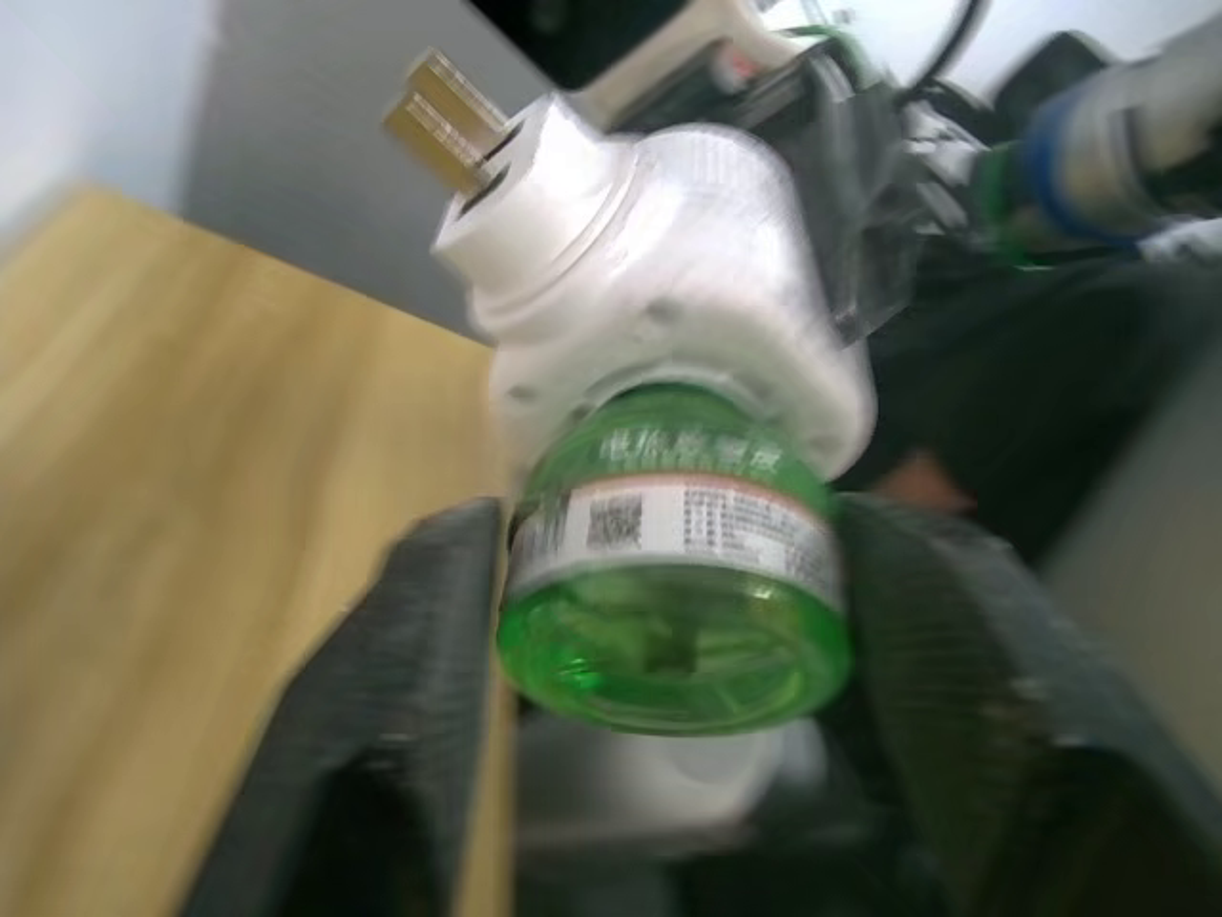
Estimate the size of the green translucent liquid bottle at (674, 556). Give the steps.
Actual span ≈ 4.4 cm
Edge pixels: (674, 386), (674, 734)
Span in the image = 734 − 386 = 348 px
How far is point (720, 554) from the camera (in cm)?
7.5
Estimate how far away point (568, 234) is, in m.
0.10
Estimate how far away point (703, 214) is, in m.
0.10
